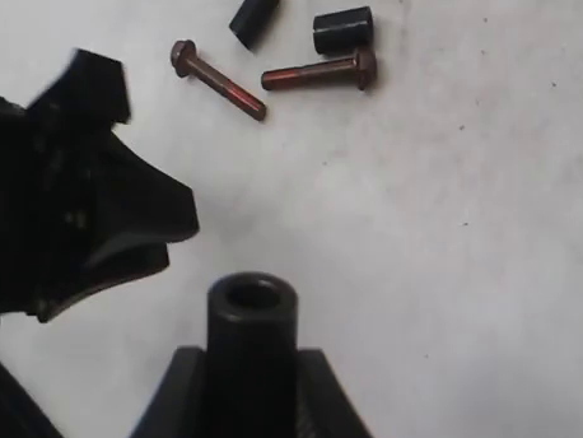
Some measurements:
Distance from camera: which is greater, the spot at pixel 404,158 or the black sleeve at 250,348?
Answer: The spot at pixel 404,158
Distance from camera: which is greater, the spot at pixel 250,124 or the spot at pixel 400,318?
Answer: The spot at pixel 250,124
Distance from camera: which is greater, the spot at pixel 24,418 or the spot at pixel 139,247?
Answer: The spot at pixel 24,418
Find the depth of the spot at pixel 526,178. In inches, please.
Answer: 11.1 inches
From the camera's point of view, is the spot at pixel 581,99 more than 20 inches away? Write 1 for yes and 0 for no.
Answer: 0
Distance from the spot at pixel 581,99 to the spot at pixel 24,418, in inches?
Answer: 13.9 inches
